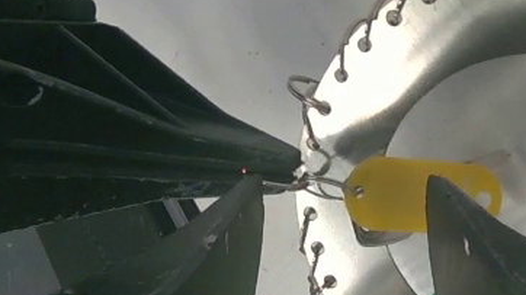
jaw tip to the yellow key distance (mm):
21
